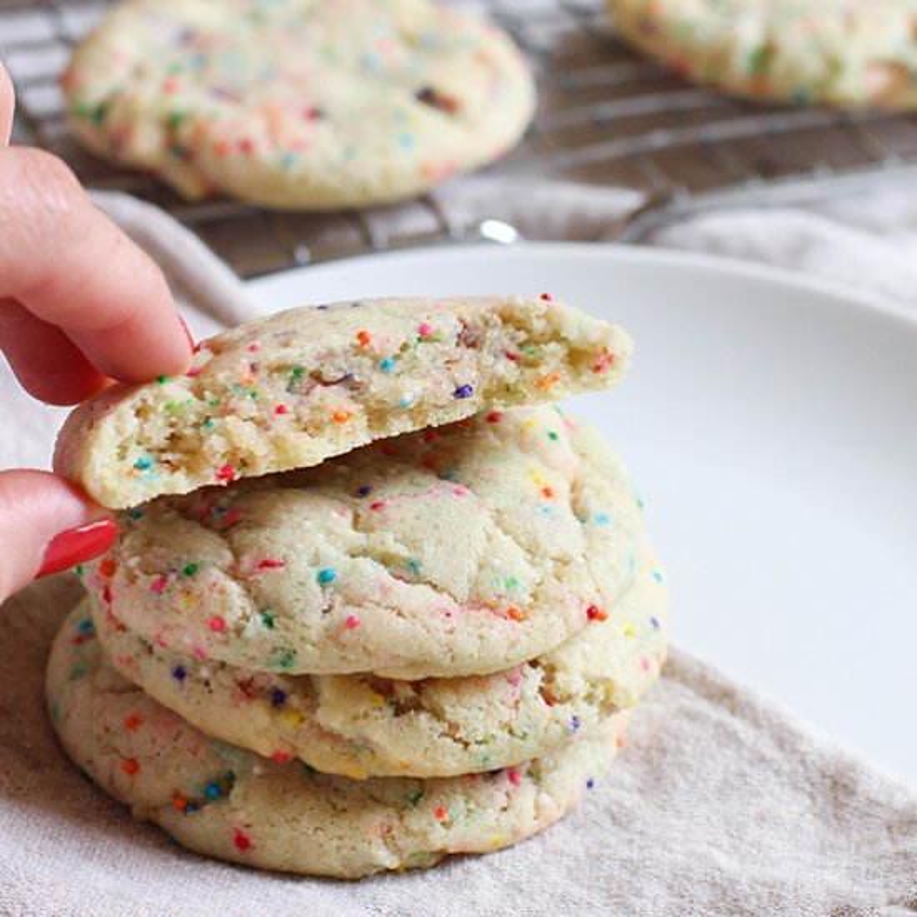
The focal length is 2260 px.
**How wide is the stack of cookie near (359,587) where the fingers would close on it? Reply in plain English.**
About 2.9 in, judging by the image.

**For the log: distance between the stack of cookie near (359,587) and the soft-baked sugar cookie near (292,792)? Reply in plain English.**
1.2 in

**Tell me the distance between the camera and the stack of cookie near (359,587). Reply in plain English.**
Approximately 10.8 in.

